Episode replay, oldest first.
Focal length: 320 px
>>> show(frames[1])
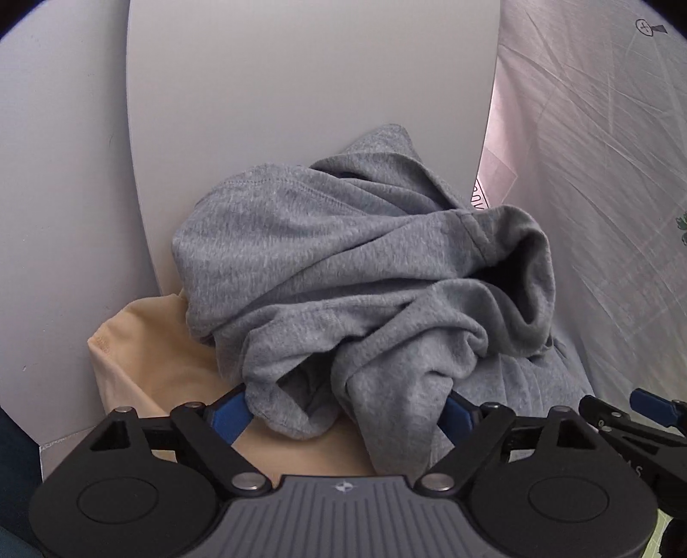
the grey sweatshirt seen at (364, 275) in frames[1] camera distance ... 14 centimetres.
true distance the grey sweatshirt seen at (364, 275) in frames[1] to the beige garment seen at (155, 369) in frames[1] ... 16 centimetres.
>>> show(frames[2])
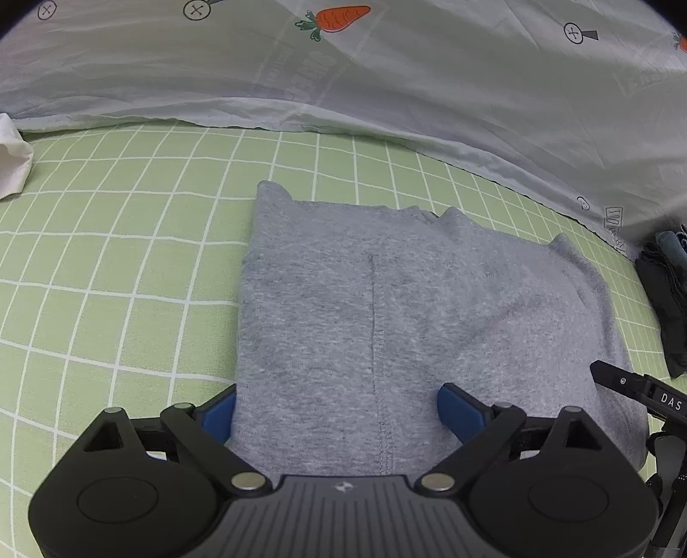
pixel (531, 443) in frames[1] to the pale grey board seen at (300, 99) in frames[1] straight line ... 24 centimetres.
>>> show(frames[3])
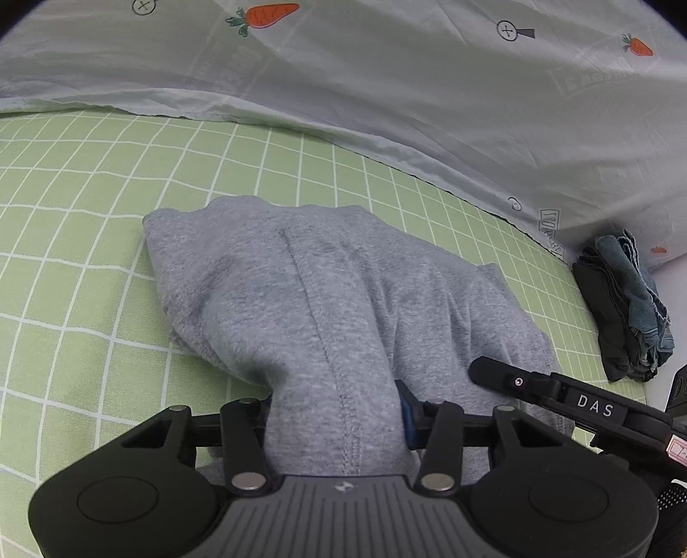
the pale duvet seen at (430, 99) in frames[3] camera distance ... 32 centimetres.
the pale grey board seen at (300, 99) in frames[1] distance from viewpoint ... 19 centimetres.
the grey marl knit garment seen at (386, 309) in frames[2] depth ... 17 centimetres.
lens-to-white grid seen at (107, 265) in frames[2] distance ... 17 centimetres.
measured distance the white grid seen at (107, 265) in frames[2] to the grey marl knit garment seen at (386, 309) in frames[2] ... 19 centimetres.
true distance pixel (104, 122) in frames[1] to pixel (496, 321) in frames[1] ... 26 centimetres.
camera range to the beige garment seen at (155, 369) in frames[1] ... 19 centimetres.
